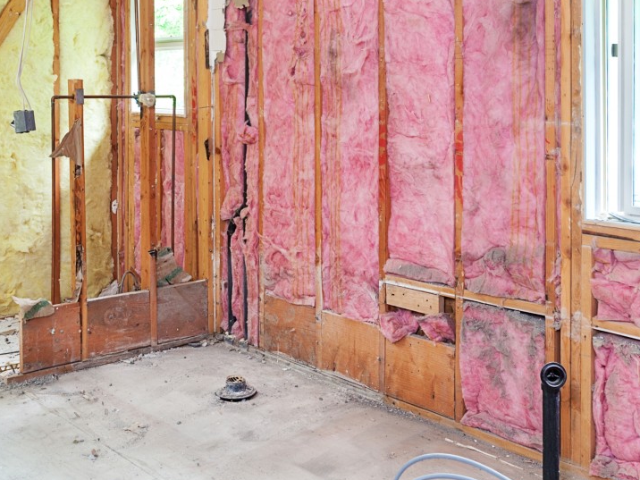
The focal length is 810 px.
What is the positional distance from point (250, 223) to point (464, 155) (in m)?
1.60

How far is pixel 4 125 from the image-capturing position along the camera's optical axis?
16.6ft

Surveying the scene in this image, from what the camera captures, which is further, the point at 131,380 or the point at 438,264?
the point at 131,380

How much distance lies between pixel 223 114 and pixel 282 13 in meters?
0.78

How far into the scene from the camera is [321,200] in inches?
163

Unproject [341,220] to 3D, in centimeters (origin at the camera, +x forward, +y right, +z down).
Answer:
(403, 11, -11)

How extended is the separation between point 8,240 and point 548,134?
358 cm

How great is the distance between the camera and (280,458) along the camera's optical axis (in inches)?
131

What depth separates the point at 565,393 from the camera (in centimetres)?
313

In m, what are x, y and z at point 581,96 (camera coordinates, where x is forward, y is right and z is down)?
(2.96, 0.98, -0.54)

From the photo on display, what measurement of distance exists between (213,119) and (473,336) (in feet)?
7.07

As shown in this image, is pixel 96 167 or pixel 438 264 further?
pixel 96 167

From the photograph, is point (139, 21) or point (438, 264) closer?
point (438, 264)

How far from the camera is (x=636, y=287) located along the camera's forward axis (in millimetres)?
2886

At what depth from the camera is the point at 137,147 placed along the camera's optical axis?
5.31 m

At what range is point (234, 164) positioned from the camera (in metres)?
4.67

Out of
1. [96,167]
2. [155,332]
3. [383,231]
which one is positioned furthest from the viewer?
[96,167]

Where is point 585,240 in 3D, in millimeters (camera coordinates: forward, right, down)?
(3000, 993, -7)

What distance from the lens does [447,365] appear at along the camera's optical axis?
11.8 ft

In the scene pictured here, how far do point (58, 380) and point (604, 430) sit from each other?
266cm

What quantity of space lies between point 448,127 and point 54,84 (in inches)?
116

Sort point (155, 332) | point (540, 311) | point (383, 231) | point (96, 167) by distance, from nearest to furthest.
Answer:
point (540, 311) → point (383, 231) → point (155, 332) → point (96, 167)

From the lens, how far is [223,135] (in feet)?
15.6
